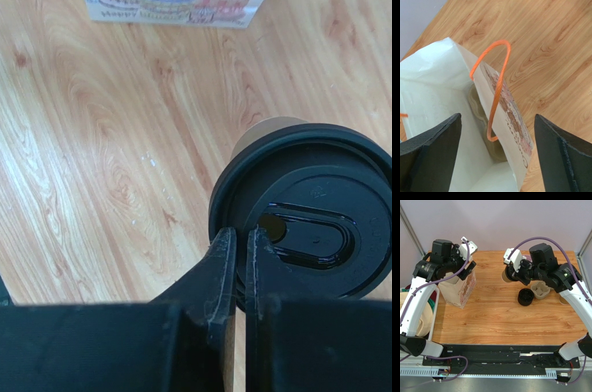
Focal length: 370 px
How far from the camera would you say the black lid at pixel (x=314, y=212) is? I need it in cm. approx. 14.0 centimetres
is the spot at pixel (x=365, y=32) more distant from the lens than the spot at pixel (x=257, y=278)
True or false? true
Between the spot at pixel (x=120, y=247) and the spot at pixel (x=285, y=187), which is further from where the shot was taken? the spot at pixel (x=120, y=247)
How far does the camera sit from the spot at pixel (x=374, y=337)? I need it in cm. approx. 3.1 centimetres
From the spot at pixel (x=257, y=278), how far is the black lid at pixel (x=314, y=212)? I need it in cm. approx. 6.1 centimetres
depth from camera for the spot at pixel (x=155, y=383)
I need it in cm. approx. 3.3 centimetres
